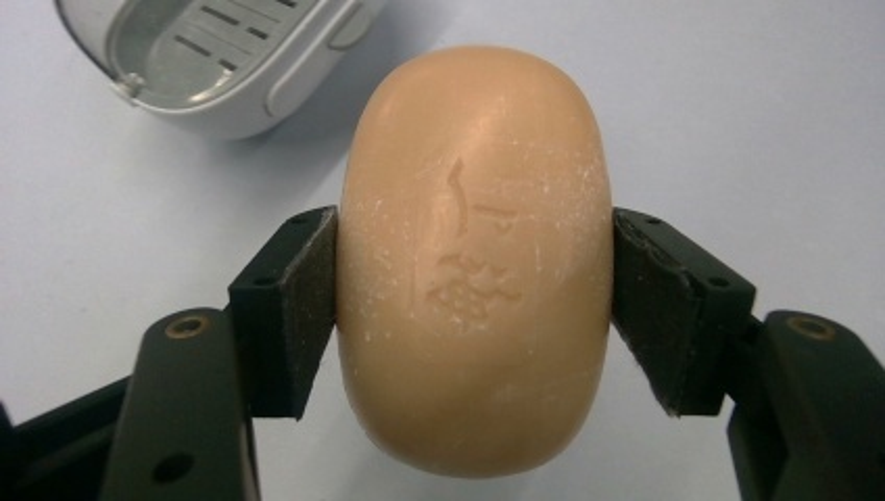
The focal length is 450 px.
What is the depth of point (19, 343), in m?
0.185
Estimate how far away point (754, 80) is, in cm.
19.7
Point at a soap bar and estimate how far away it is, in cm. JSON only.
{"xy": [474, 278], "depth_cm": 8.3}
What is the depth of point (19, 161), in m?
0.201
